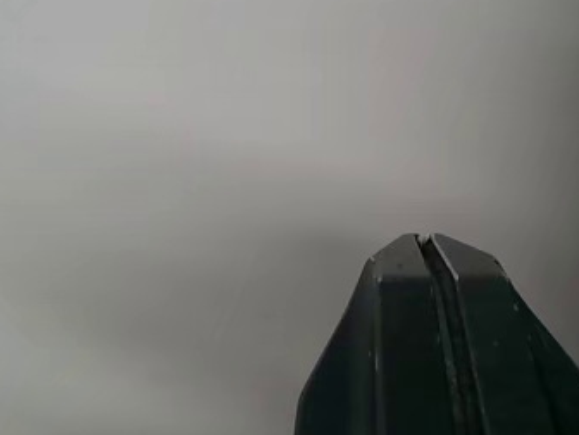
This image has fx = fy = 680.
[INFO] the surface at (x=69, y=363) depth value (cm): 12.7
[INFO] the surface at (x=574, y=370) z-depth (cm): 6.5
[INFO] the surface at (x=533, y=373) → the surface at (x=574, y=370) length (cm): 0.5
[INFO] camera range to the surface at (x=572, y=375) (cm): 6.5
[INFO] the surface at (x=533, y=373) depth (from camera) (cm): 6.4
[INFO] the surface at (x=524, y=387) range from camera (cm): 6.3
[INFO] true distance the surface at (x=524, y=387) to the surface at (x=450, y=249) (cm): 2.4
